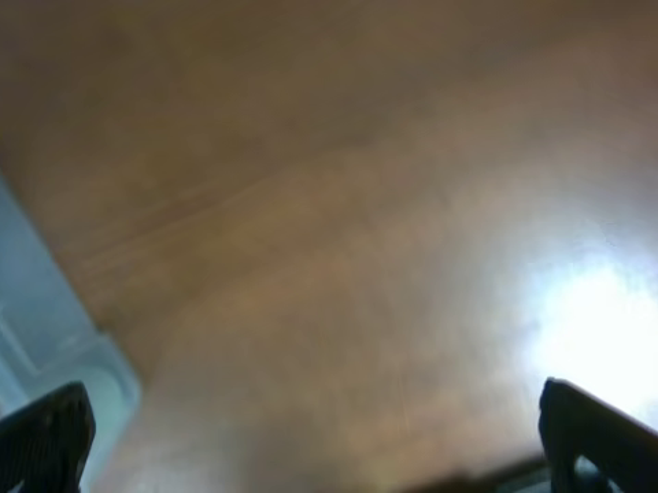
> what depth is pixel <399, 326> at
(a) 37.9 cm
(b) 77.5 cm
a
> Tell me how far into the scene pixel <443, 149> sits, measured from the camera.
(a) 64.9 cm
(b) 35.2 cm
b
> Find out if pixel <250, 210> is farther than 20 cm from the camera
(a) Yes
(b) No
a
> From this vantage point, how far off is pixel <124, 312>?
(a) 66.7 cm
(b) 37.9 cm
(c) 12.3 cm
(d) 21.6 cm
b
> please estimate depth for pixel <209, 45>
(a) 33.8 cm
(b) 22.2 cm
a
